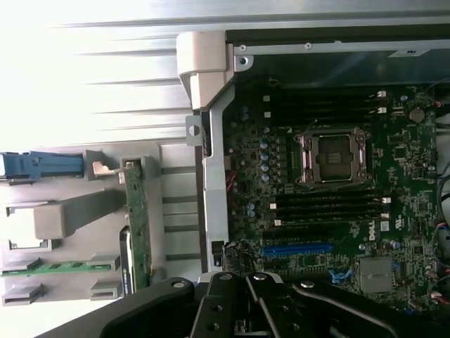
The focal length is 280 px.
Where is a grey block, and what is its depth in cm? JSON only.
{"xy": [58, 220], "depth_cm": 23.0}
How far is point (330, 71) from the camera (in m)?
0.296
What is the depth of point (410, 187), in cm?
36.8
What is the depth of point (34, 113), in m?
0.369
